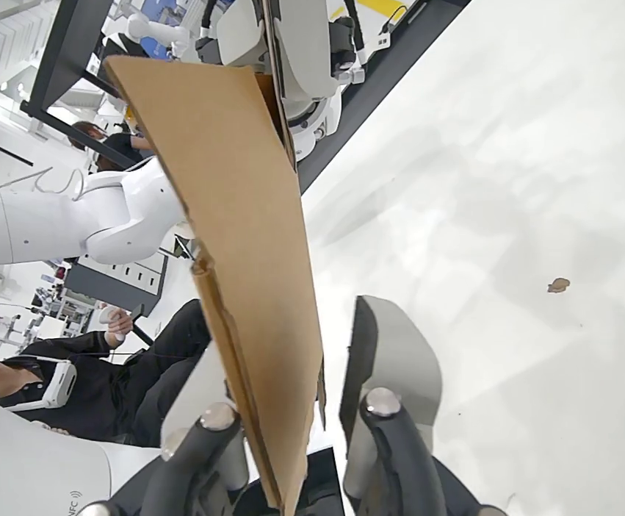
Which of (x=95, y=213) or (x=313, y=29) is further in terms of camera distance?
(x=95, y=213)

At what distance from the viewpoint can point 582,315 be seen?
234 millimetres

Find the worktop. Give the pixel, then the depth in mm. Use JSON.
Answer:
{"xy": [583, 104], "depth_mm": 309}

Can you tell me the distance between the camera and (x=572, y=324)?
236 millimetres

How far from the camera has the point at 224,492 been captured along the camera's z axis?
7.0cm

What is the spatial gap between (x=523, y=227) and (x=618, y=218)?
0.065 m

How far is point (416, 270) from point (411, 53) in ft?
2.639

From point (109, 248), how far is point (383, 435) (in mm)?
477

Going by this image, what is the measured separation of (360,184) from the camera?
51.2 centimetres

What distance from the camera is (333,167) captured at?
59.2 centimetres

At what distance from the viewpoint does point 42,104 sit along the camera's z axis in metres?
0.771

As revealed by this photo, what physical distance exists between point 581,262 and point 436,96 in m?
0.299

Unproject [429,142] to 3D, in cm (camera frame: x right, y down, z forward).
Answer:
(13.4, -13.0, 43.9)

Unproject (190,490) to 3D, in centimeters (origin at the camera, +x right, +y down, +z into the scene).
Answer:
(-2.4, 4.5, 6.2)

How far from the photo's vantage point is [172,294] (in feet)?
9.033

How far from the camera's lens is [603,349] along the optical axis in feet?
0.707

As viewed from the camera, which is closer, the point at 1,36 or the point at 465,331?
the point at 465,331

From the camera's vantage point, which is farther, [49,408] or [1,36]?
[1,36]

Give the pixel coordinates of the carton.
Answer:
[237, 216]
